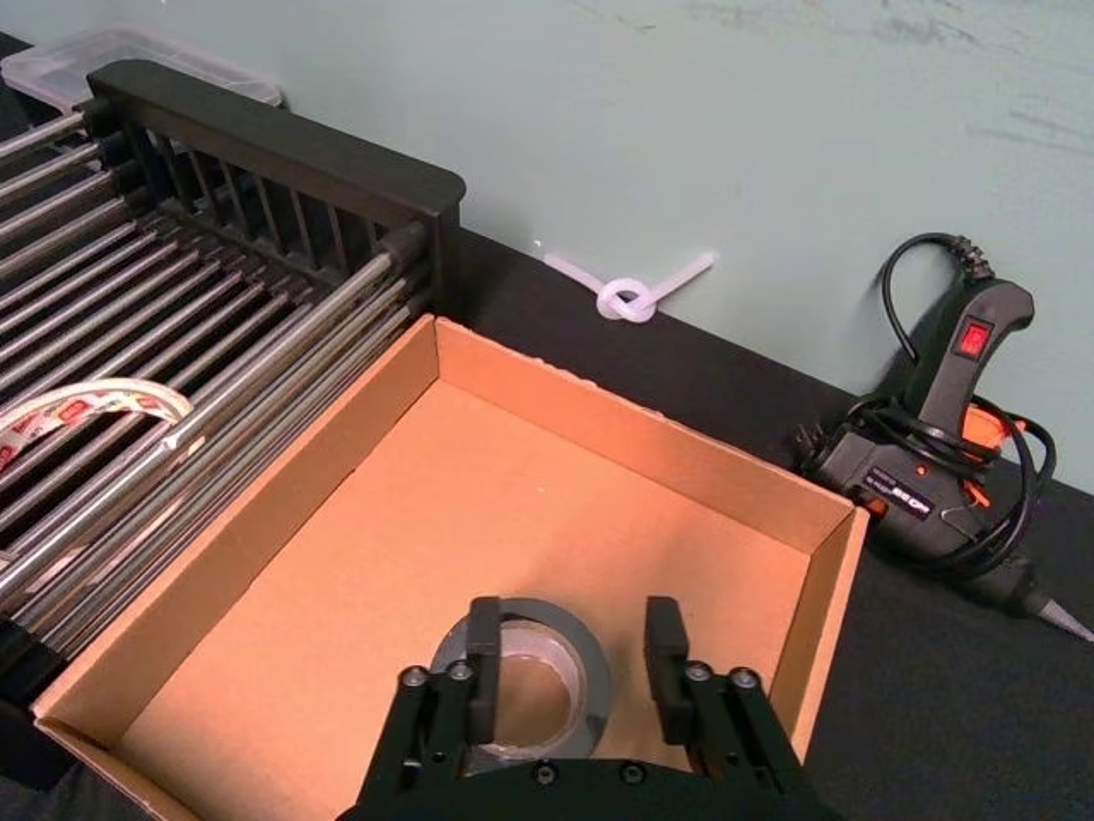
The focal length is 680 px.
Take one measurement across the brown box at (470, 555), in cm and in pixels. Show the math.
Physical size ≈ 24.7 cm
Endpoints: (135, 602), (848, 503)
Apparent size = √((848 − 135)² + (602 − 503)²) = 720 px
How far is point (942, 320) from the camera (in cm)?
26.0
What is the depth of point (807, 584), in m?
0.263
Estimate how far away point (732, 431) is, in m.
0.317
